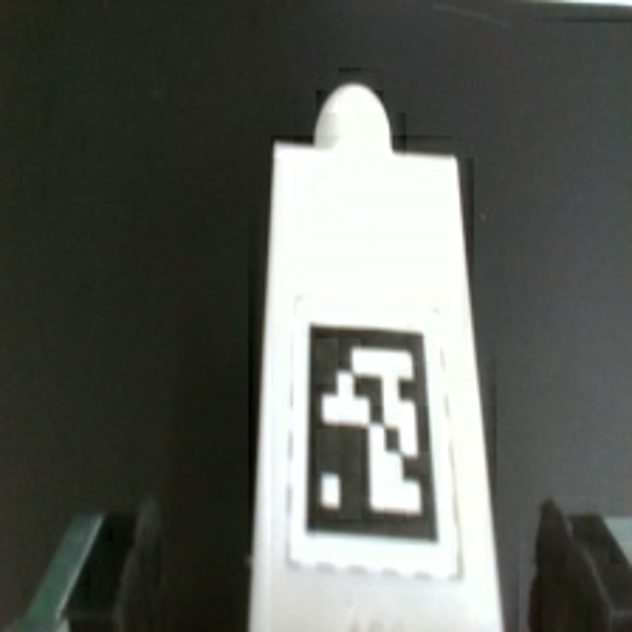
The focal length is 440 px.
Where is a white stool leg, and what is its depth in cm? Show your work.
Location: (362, 311)
Edges: (263, 358), (475, 358)
Apparent size = 475 - 263 = 212 px
Real size ≈ 3.5 cm
Depth = focal length · real size / apparent size = 440 · 3.5 / 212 = 7.3 cm
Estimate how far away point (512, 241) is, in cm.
12.3
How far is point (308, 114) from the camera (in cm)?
13.4
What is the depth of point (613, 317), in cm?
11.7
